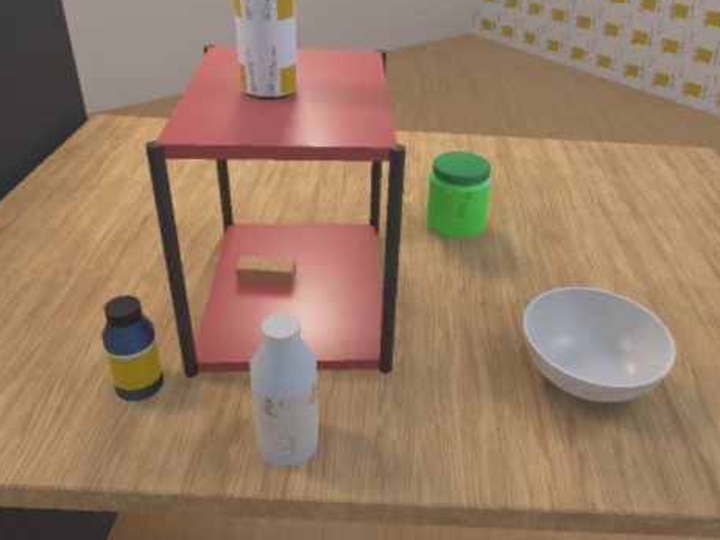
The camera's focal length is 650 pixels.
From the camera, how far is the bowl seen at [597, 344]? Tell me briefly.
It's about 69.0 cm away.
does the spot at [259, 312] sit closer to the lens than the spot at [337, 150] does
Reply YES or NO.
NO
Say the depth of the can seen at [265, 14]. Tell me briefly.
Its depth is about 54.9 cm.
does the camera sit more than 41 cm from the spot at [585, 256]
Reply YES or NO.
YES
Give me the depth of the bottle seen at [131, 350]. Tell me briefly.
59.5 cm or so.
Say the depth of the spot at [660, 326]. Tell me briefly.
64.5 cm, roughly.
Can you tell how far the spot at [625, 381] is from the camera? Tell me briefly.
It's 64.7 cm away.
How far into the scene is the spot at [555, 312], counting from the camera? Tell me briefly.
69.5 cm or so.
